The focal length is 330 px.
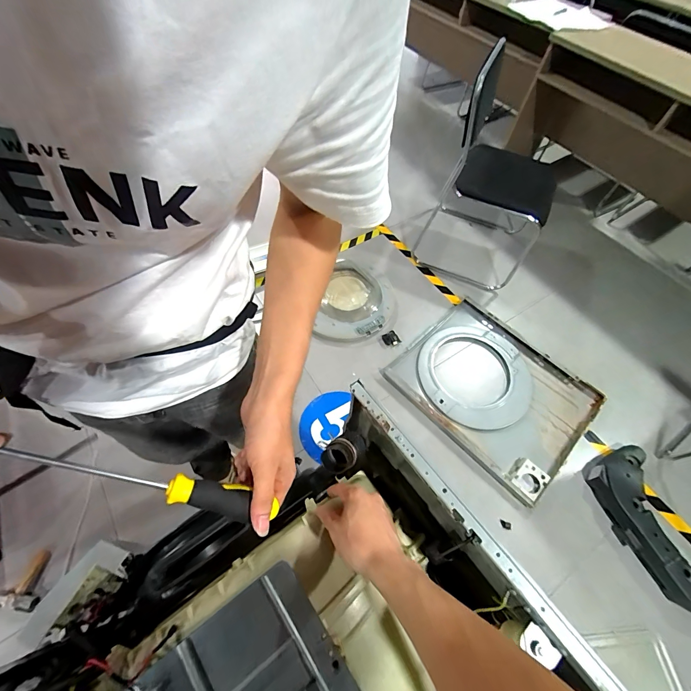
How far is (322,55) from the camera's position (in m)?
0.16

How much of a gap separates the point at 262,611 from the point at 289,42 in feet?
1.64

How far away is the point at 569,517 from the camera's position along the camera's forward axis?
1.02 meters

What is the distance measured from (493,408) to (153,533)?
48.56 inches

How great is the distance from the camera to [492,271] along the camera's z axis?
141.0cm

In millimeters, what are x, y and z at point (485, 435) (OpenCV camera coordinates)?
(477, 307, 1135)

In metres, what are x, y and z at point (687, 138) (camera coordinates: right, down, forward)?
(0.788, -0.477, 0.771)

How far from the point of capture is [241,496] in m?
0.31

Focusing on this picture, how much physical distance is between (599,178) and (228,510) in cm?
164.0

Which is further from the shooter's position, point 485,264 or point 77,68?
point 485,264

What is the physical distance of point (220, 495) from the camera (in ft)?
1.01

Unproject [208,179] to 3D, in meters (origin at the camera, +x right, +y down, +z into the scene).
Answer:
(-0.079, -0.096, 0.193)

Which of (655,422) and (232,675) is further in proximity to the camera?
(655,422)

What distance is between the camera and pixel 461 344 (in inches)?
53.58

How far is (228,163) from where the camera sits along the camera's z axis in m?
0.19

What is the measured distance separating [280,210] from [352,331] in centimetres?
98.6

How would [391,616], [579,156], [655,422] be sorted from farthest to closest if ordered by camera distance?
[579,156] → [655,422] → [391,616]

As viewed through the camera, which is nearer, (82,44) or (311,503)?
(82,44)

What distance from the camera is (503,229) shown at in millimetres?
1463

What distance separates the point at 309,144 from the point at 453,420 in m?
1.10

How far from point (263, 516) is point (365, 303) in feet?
3.87

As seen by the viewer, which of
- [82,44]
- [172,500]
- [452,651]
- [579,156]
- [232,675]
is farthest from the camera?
[579,156]

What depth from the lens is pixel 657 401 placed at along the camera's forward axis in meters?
1.04
